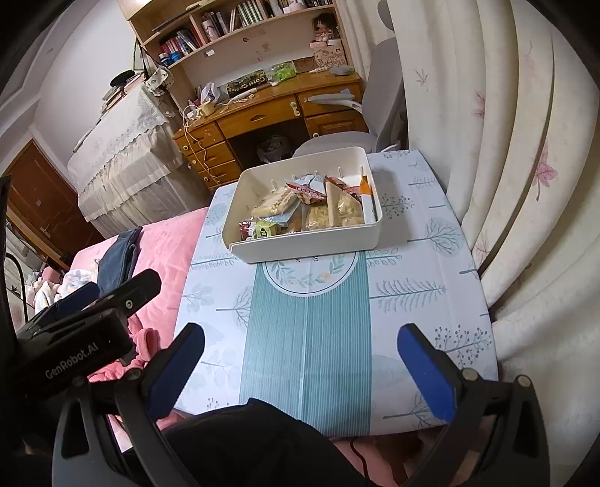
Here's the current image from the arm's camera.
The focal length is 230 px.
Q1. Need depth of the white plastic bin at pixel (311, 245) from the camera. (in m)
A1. approx. 0.425 m

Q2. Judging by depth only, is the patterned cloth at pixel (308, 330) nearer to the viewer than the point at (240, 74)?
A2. yes

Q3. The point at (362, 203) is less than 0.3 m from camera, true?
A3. no

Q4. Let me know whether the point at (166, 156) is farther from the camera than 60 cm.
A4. yes

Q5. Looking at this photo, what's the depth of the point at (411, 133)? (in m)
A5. approx. 0.544 m

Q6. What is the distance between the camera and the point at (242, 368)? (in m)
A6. approx. 0.382 m

